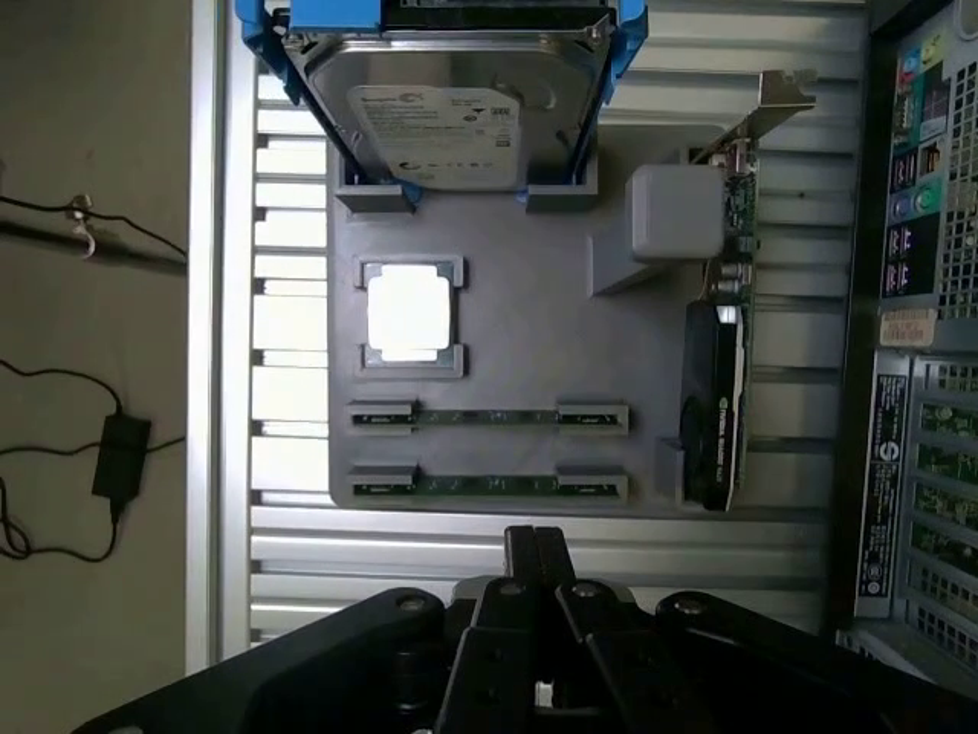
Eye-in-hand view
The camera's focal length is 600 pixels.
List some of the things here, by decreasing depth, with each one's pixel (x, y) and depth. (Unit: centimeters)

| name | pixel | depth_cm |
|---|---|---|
| black power adapter | [124, 441] | 119.2 |
| gray plastic tray | [529, 328] | 32.4 |
| black graphics card | [711, 428] | 25.8 |
| silver hard drive | [505, 109] | 21.7 |

